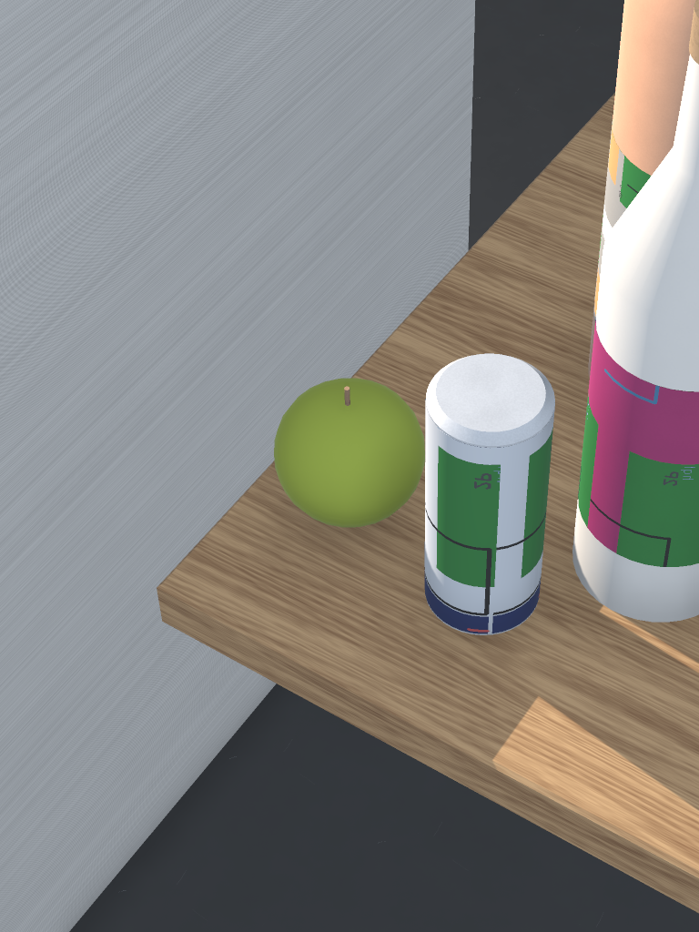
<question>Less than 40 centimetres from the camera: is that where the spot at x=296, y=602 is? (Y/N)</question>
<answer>N</answer>
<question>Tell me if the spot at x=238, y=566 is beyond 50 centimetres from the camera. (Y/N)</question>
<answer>Y</answer>
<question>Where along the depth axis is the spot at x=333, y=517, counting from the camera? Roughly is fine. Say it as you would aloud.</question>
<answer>eighty-four centimetres</answer>
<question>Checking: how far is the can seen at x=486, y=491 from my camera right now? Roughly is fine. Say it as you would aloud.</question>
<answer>seventy-five centimetres</answer>
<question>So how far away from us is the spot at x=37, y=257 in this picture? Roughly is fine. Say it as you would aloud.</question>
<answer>one hundred sixteen centimetres</answer>
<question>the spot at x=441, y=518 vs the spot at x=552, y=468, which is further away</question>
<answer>the spot at x=552, y=468</answer>
